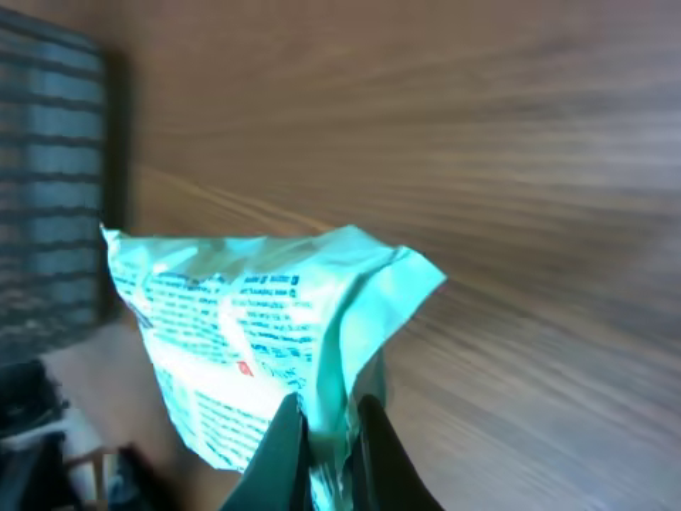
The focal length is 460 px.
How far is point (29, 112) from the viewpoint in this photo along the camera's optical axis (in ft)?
1.370

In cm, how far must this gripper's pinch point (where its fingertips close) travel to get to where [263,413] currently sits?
1.5

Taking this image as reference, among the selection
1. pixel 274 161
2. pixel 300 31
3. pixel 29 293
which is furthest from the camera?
pixel 29 293

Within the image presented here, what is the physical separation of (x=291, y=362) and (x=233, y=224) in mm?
333

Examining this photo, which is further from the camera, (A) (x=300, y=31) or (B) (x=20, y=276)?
(B) (x=20, y=276)

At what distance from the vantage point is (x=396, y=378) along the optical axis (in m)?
0.300

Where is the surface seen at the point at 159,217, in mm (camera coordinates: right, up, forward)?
(-198, 41, 497)

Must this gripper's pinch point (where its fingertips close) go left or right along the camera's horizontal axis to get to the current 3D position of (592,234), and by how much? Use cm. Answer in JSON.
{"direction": "right", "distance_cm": 12.1}

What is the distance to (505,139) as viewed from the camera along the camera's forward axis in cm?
24.1

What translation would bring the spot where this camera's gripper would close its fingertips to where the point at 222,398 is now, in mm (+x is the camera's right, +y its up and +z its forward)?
(-25, 1, 12)

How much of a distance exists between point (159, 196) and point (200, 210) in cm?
8.7

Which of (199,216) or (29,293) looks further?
(29,293)

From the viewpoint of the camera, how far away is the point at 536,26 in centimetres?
22.7

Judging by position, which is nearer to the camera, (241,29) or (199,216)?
(241,29)

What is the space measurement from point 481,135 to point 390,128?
61 millimetres

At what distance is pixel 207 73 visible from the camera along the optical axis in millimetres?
417

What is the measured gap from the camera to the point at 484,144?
249 millimetres

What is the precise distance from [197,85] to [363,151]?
216 millimetres

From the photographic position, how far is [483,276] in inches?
10.05

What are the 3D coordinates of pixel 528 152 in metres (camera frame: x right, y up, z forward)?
(0.095, 0.052, 0.234)

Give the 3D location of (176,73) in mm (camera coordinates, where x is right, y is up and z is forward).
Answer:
(-164, 182, 453)

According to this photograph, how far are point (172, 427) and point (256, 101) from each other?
1.219ft

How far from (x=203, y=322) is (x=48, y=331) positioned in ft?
1.651

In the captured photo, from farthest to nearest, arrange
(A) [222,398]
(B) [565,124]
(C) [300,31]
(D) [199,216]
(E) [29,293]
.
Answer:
(E) [29,293] → (D) [199,216] → (C) [300,31] → (B) [565,124] → (A) [222,398]

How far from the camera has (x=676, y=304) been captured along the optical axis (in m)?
0.198

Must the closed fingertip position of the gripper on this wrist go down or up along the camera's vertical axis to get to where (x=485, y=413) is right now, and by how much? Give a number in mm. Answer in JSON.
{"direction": "down", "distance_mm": 55}

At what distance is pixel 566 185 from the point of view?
22.3cm
